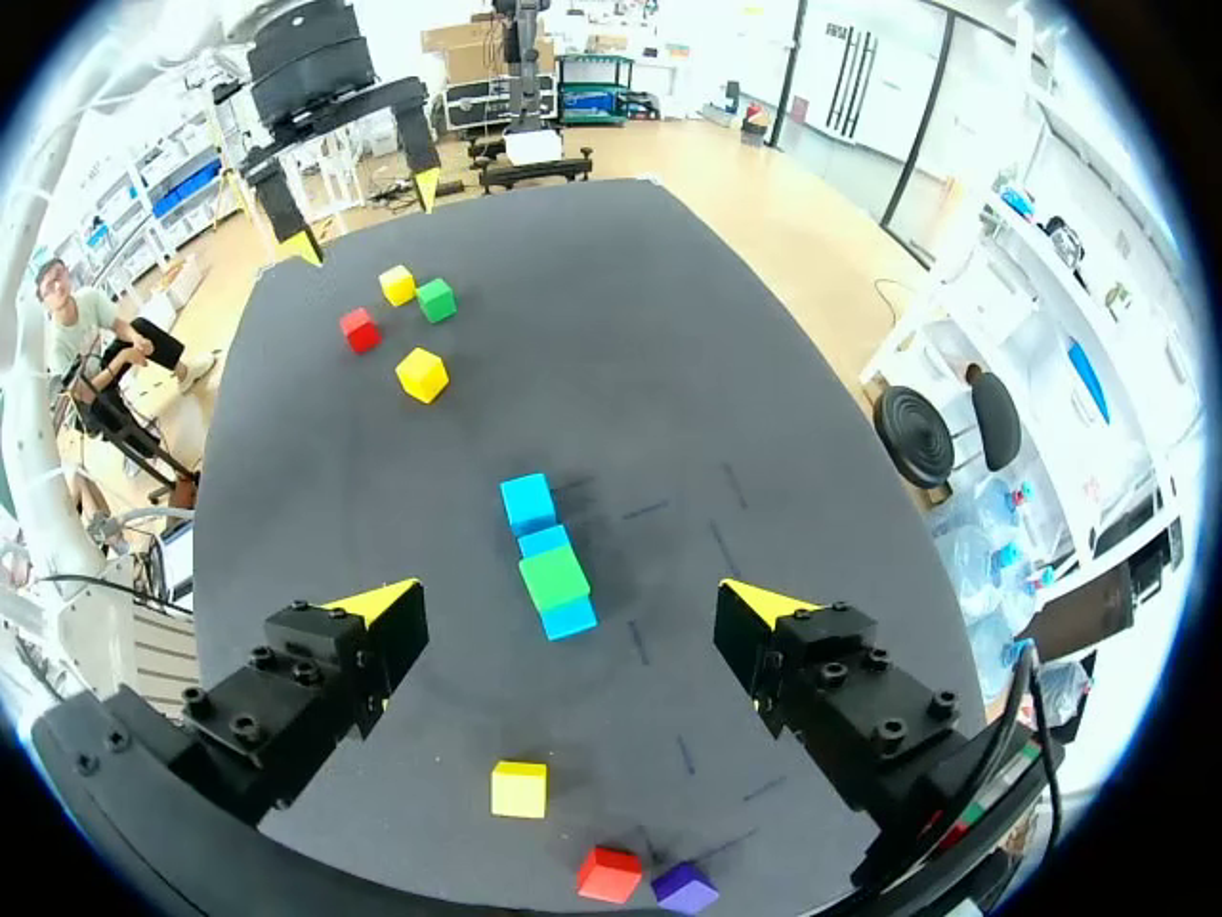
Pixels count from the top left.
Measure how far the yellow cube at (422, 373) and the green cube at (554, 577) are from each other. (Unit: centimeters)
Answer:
20.2cm
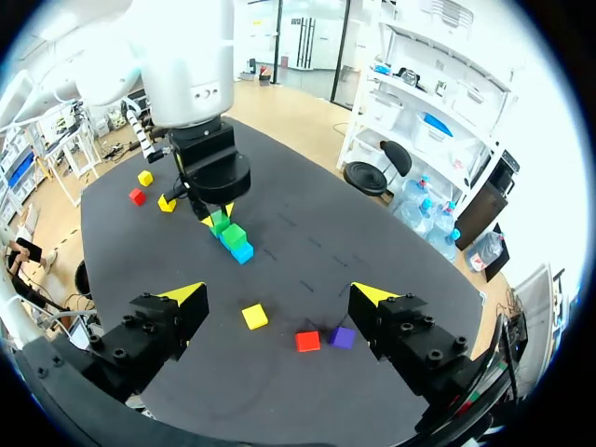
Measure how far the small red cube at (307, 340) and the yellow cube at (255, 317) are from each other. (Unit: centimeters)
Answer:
8.5cm
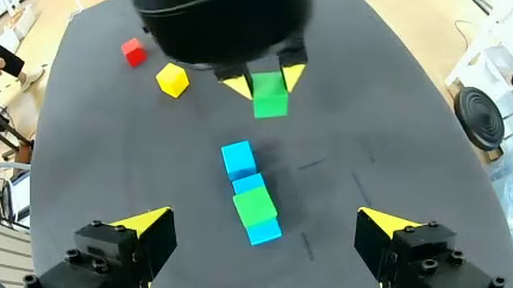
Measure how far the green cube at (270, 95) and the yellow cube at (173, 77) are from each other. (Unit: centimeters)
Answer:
16.2cm
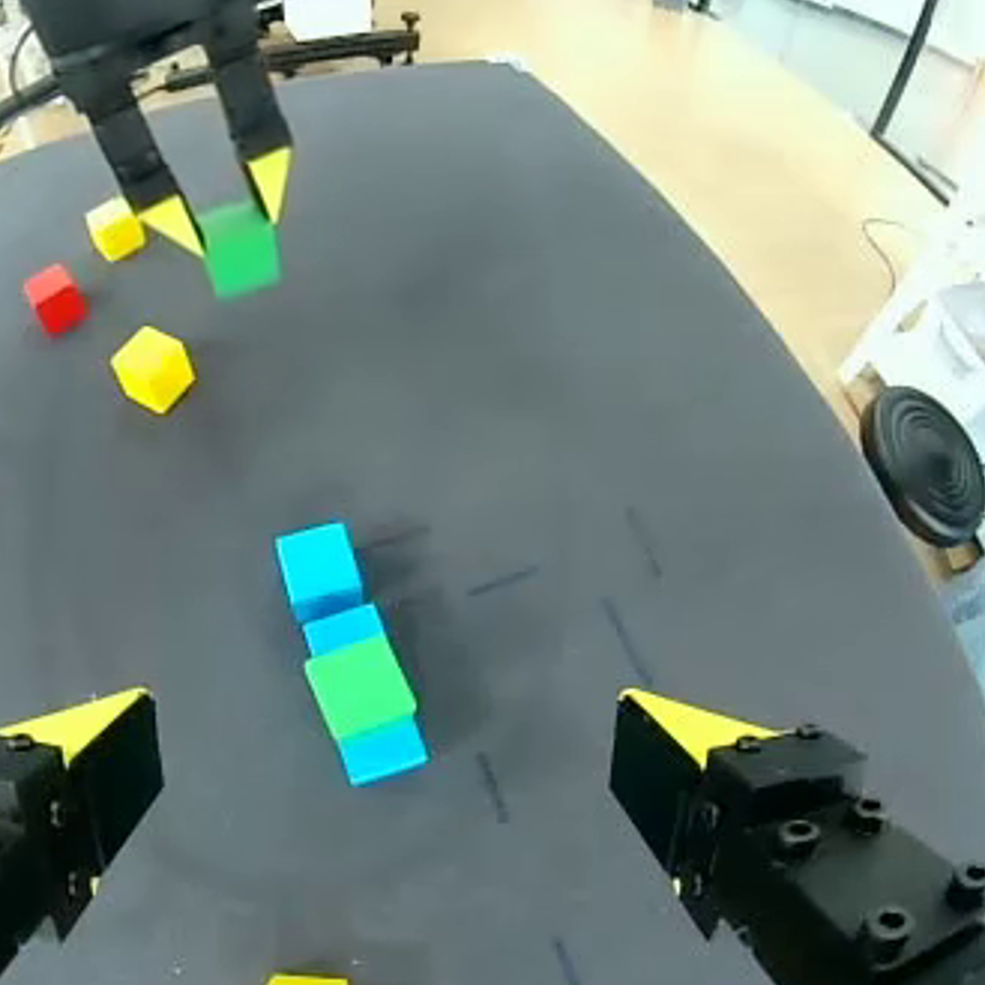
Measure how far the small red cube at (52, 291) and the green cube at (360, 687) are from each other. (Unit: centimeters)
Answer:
30.7cm
